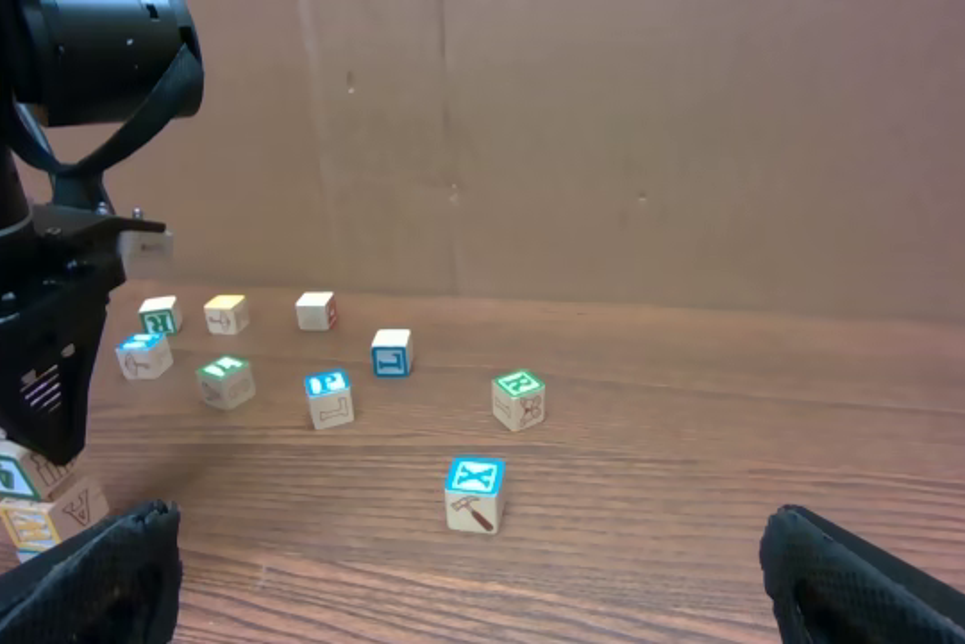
Which way — right or left — should the gripper move to line up with the green-faced cube at (x=517, y=387)?
[A] right
[B] left
A
Is a 14 inches forward movement of the gripper going to undershoot the blue-faced cube at (x=474, y=485) with the fingertips?
[A] No
[B] Yes
A
